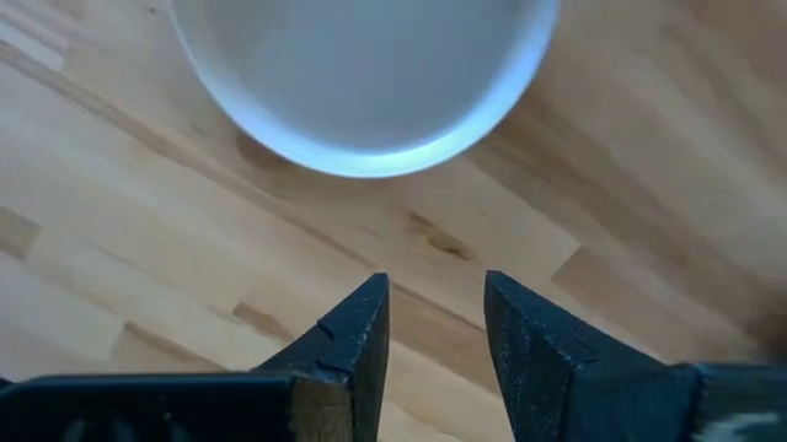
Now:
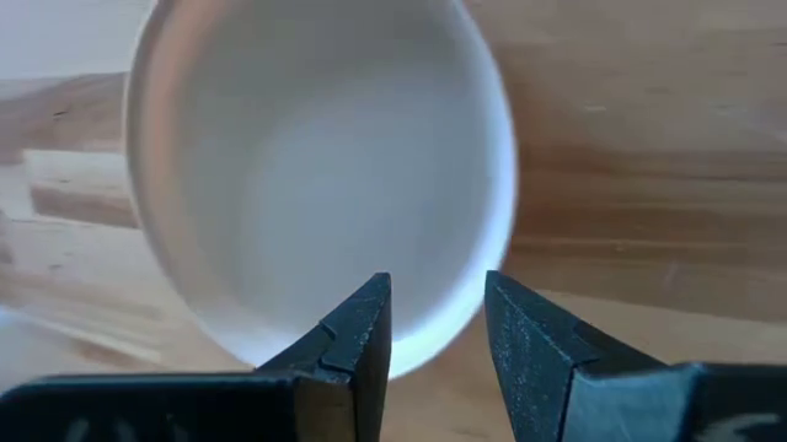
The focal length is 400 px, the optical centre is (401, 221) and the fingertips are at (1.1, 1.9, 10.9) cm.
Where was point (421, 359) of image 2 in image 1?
[376, 174]
